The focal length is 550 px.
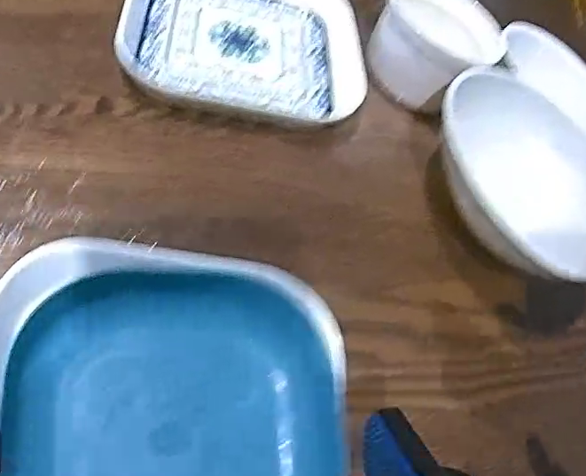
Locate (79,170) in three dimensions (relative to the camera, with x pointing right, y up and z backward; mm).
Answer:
(-104, 34, -252)

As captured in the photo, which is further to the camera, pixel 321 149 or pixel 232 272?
pixel 321 149

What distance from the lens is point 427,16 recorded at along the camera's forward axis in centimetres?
35.5

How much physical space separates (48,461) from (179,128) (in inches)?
7.19

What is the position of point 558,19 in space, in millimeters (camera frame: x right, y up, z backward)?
(332, 262, -566)

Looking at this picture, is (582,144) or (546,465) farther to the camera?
(582,144)

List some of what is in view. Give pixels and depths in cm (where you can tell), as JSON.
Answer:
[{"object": "smaller bowl", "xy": [563, 74], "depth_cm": 41.2}, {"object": "patterned square plate", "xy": [239, 47], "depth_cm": 32.8}, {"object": "large bowl", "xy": [532, 175], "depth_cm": 34.4}, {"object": "tall cup-like bowl", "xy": [434, 34]}, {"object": "white square dish", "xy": [18, 304], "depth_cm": 18.1}, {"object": "blue plate", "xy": [168, 446], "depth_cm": 19.7}]

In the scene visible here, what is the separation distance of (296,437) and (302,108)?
192 mm

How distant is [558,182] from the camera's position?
1.109 feet

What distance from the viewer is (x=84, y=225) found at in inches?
9.29

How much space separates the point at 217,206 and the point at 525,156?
21.4cm

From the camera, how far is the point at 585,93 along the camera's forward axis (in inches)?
15.88

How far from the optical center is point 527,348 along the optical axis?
297mm

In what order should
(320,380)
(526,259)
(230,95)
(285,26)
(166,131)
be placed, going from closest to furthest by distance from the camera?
(320,380) → (526,259) → (166,131) → (230,95) → (285,26)

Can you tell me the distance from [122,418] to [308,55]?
256 millimetres

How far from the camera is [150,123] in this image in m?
0.28

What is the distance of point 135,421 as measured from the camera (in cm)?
19.7

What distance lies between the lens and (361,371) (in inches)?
9.92
